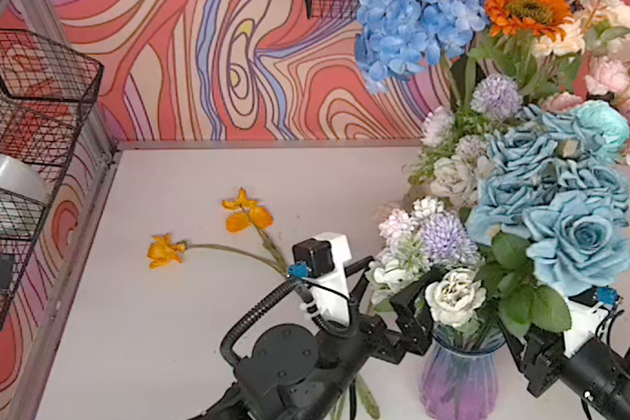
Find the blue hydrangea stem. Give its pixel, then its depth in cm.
(404, 25), 72.6 cm
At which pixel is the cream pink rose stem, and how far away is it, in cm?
(608, 26), 85.5 cm
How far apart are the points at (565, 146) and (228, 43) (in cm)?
69.1
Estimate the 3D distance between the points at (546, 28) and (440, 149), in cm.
21.2
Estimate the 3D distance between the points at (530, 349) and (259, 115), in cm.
76.1
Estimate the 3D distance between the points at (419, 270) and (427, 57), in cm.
23.1
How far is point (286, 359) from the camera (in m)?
0.56
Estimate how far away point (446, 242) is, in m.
0.69
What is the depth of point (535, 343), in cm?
64.8
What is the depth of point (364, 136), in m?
1.28
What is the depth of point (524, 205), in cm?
61.6
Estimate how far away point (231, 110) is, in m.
1.22
